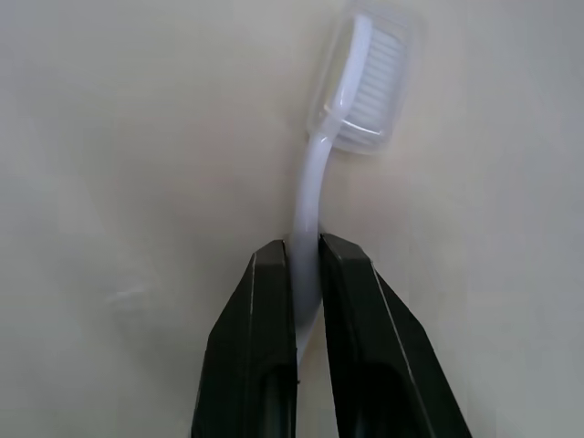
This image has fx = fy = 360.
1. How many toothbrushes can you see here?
There is one toothbrush.
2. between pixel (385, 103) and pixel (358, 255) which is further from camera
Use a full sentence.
In this photo, of pixel (385, 103) and pixel (358, 255), the more distant one is pixel (385, 103).
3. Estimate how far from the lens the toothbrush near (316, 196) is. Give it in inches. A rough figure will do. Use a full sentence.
The scene depth at the toothbrush near (316, 196) is 4 inches.
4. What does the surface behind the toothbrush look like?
It is a plain, pale greyish surface.
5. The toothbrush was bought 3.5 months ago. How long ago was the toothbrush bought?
3.5 months ago.
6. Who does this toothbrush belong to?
Can't tell from the photo.
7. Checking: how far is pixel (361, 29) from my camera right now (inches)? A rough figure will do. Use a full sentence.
Seen from the camera, pixel (361, 29) lies at a depth of 4 inches.
